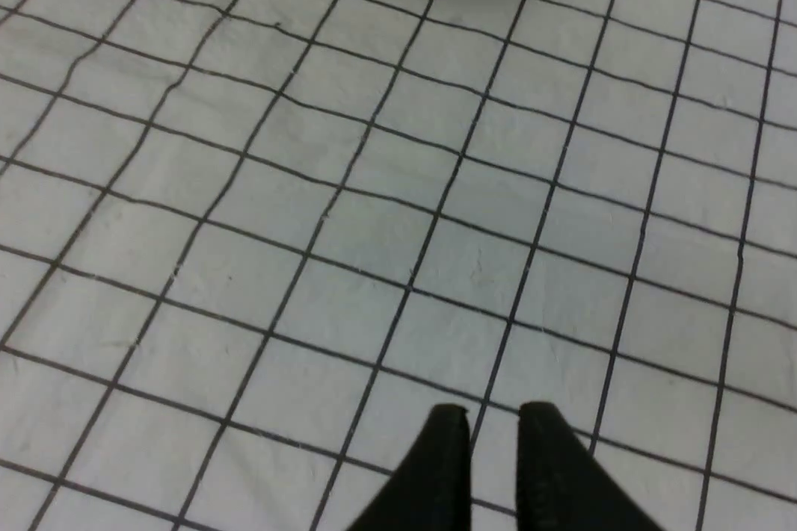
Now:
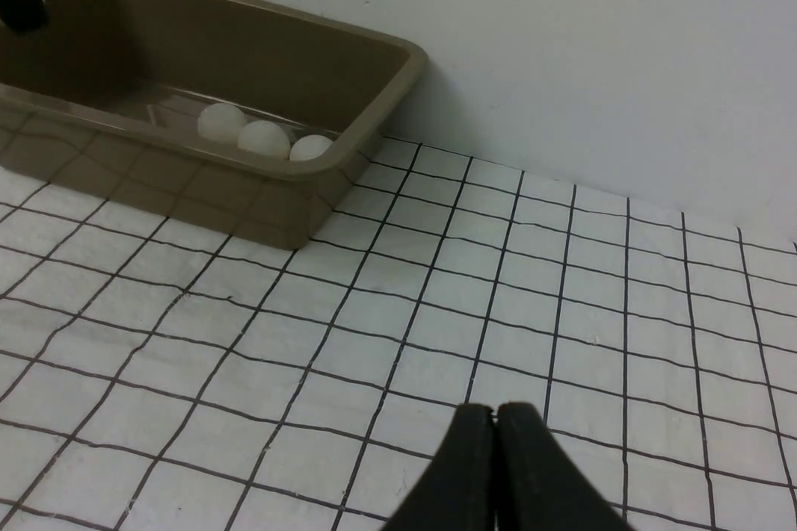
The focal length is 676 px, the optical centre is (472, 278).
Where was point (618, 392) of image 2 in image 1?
[745, 171]
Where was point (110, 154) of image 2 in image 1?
out of view
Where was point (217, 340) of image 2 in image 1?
[264, 79]
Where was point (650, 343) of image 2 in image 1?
[794, 110]
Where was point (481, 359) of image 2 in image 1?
[578, 122]
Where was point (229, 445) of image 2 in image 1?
[282, 210]
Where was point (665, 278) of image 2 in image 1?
out of view
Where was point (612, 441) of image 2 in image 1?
[728, 230]
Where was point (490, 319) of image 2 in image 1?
[594, 69]
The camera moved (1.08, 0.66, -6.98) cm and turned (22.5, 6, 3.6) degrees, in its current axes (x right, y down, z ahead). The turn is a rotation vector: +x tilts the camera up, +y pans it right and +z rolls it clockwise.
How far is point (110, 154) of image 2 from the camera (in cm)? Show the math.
Same point in image 1: out of view, so can't triangulate
Depth: about 44.6 cm
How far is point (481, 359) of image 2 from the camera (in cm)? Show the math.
Same point in image 1: (578, 122)
Lens distortion: small
Without the rotation = (578, 122) rotated by (-22.5, -6, -3.6) degrees = (503, 387)
Shift in y = 387 - 359 = 28 px
Pixels from centre = 387 - 278 = 109 px
Depth = (focal length * move down - pixels from centre * move ahead) / shift = (676 * 0.66 - 109 * (-6.98)) / 28 = (446.16 - (-760.82)) / 28 = 1206.98 / 28 = 43.1 cm
